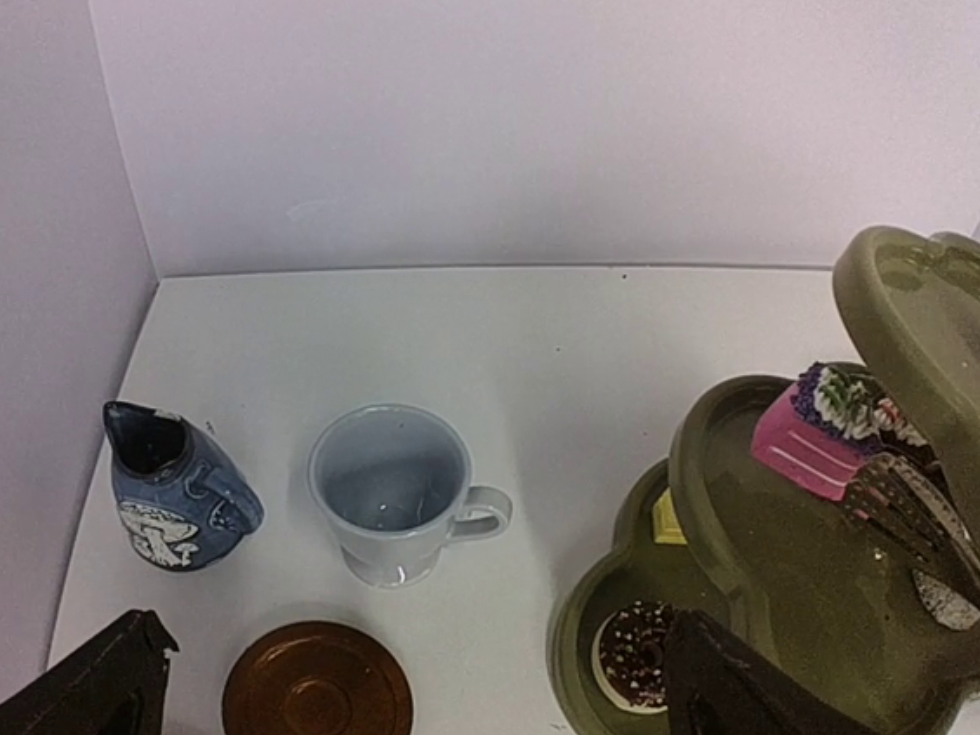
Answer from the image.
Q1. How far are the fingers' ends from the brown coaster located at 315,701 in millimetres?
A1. 256 millimetres.

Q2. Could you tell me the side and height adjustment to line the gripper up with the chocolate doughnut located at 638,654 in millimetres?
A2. Right: 124 millimetres, down: 193 millimetres.

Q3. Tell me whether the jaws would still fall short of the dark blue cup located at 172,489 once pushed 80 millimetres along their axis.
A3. Yes.

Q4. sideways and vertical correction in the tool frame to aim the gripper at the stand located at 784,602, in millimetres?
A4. Right: 157 millimetres, down: 99 millimetres.

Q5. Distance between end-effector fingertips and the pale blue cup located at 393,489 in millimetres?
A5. 271 millimetres.

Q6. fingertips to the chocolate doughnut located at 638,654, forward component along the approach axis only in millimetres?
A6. 127 millimetres.

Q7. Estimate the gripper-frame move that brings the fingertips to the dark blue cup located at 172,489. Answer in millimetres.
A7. Left: 144 millimetres, down: 122 millimetres, forward: 191 millimetres.

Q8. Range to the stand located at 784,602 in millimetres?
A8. 205 millimetres.

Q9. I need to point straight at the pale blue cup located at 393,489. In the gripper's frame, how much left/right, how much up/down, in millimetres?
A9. Left: 17 millimetres, down: 145 millimetres.

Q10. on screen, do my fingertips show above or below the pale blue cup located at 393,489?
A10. Below.

